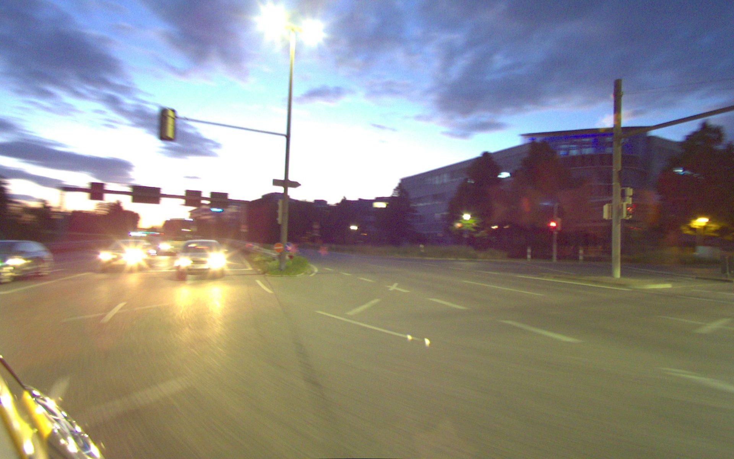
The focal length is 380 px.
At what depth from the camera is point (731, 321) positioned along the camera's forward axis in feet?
24.9

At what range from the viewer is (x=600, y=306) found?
30.7ft

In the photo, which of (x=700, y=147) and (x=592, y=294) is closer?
(x=592, y=294)

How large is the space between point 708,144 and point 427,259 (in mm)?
27763

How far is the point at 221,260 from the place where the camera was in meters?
15.6

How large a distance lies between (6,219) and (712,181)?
67.8 m

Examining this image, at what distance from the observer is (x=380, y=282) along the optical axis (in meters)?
14.6

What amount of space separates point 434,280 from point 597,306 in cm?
677

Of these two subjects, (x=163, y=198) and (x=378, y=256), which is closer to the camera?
(x=378, y=256)

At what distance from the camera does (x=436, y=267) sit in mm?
23871

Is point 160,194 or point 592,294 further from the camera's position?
point 160,194

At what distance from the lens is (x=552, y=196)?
38.2 metres

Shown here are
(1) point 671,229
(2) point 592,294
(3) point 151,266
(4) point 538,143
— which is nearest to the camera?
(2) point 592,294

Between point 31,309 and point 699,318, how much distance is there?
14083 mm

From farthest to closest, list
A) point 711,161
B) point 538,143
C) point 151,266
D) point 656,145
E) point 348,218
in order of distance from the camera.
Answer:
point 348,218
point 656,145
point 538,143
point 711,161
point 151,266

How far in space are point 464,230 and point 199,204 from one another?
3629cm

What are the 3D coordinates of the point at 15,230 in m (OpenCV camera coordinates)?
(-37.43, 0.27, 41.29)

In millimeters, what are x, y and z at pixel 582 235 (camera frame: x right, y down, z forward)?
(24707, 766, 42544)

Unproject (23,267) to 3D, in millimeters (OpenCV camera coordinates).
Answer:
(-12178, 1366, 13771)

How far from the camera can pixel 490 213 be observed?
1567 inches

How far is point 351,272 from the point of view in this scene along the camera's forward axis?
65.0 ft

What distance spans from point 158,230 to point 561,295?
32.9 m

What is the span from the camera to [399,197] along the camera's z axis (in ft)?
201
